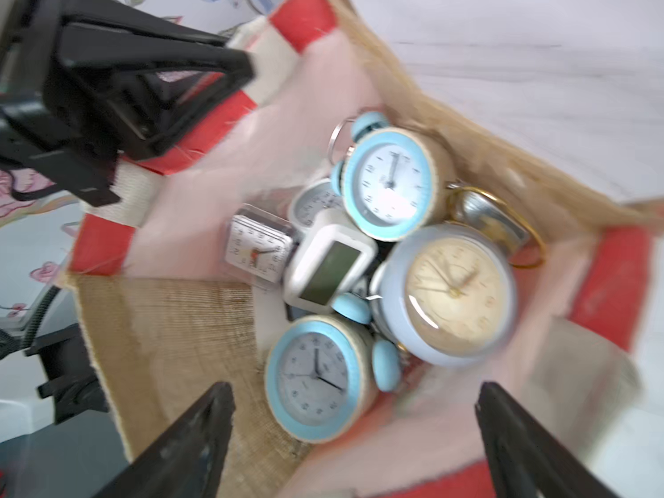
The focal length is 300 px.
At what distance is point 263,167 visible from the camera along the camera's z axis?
25.3cm

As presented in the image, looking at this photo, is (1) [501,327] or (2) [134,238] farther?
(2) [134,238]

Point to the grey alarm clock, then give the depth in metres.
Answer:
[450, 295], 0.183 metres

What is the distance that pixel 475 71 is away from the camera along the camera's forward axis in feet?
1.15

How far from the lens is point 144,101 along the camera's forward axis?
6.31 inches

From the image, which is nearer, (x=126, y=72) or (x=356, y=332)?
(x=126, y=72)

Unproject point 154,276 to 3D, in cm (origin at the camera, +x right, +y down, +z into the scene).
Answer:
(-13.4, 1.9, 24.0)

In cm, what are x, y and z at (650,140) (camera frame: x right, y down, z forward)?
(32.0, -10.1, 27.1)

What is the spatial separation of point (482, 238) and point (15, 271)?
0.77m

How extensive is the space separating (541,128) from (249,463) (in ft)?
1.32

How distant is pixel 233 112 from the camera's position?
0.631ft

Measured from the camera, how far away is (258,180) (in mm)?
263

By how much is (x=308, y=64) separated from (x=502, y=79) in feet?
0.91

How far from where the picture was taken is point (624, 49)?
0.952 ft

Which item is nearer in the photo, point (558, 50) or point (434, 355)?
point (434, 355)

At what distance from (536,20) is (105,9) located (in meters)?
0.43

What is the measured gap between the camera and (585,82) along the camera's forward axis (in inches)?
11.85

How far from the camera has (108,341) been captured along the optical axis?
0.20 metres
